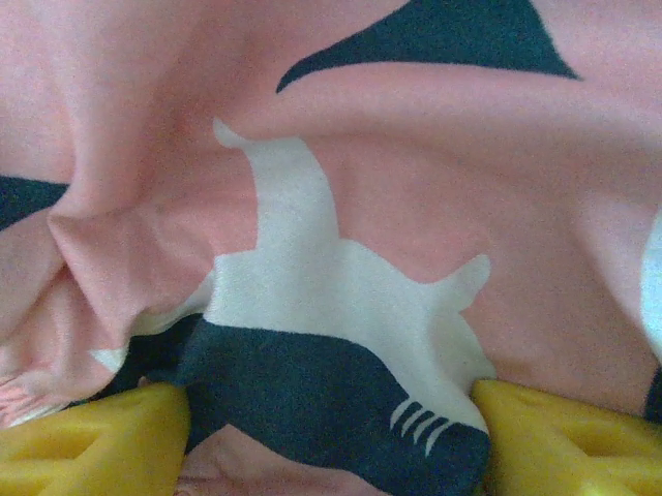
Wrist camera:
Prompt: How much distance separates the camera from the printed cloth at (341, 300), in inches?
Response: 3.3 in

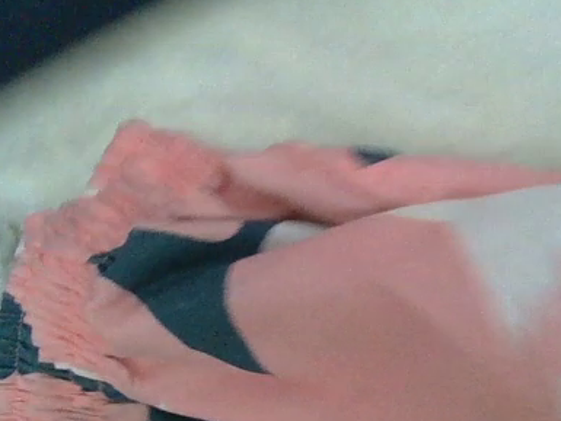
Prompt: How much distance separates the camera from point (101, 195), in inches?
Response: 6.1 in

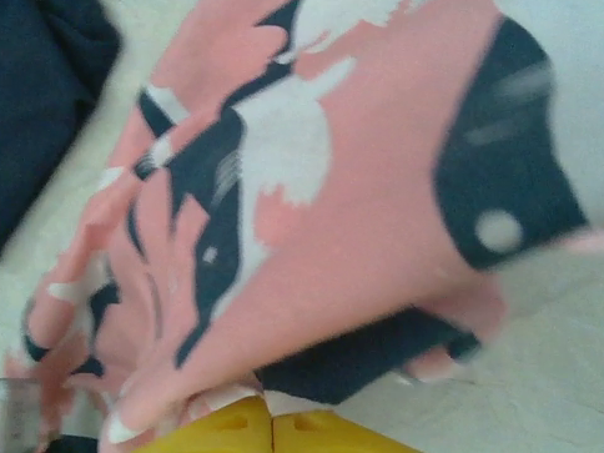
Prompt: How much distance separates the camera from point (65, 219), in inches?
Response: 14.9 in

